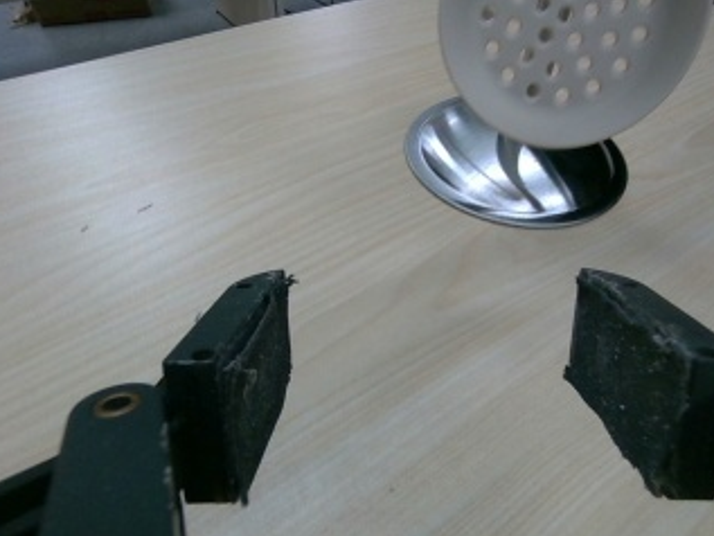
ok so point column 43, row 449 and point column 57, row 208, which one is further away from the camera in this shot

point column 57, row 208

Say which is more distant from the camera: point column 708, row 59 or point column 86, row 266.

point column 708, row 59

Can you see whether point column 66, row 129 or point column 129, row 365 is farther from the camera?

point column 66, row 129

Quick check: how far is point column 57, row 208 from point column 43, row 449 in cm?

14.8 cm

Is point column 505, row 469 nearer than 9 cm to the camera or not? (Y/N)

N

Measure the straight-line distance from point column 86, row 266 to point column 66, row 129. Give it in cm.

13.7 cm

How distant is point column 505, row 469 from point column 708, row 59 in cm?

45.4 cm

